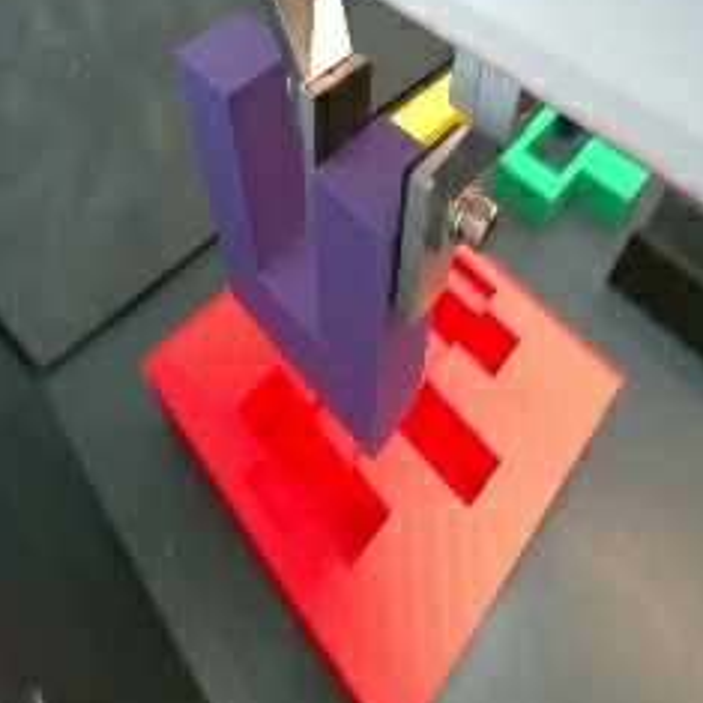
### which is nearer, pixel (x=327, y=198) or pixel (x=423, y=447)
Pixel (x=327, y=198).

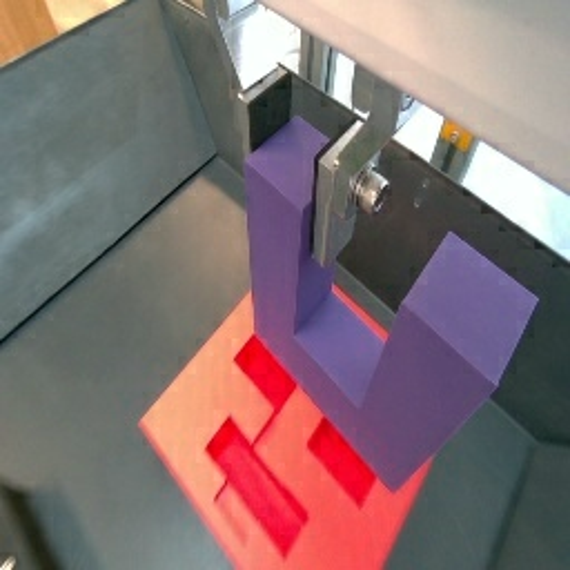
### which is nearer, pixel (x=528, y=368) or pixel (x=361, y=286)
Pixel (x=528, y=368).

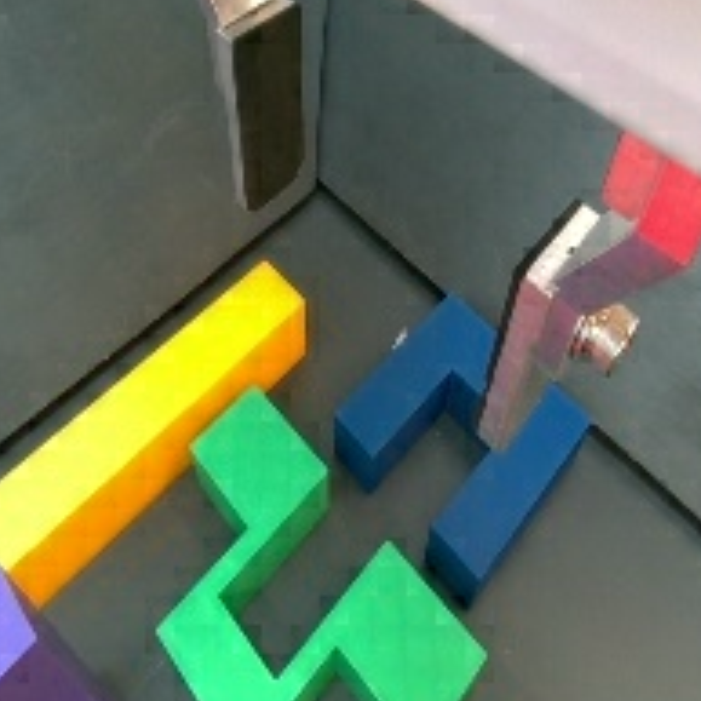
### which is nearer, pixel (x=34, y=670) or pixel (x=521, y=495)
Pixel (x=34, y=670).

